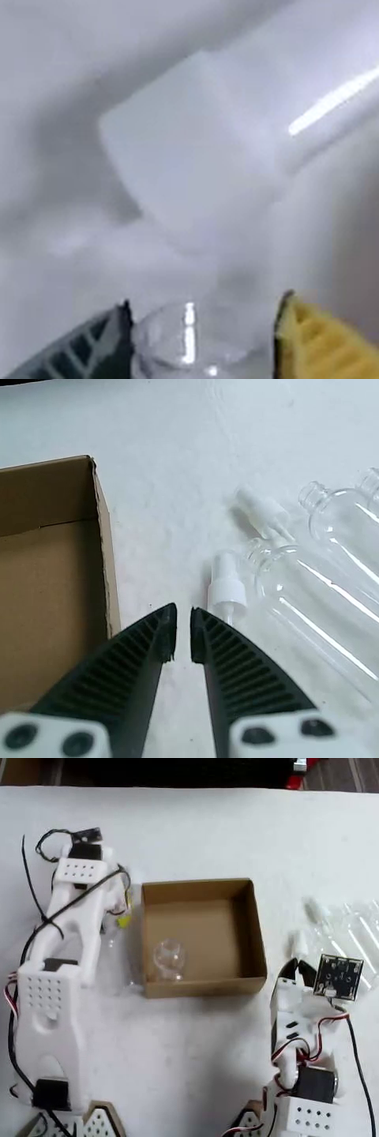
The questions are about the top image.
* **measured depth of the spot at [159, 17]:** 119 millimeters
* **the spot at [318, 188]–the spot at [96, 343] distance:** 43 millimeters
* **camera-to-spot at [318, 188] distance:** 132 millimeters
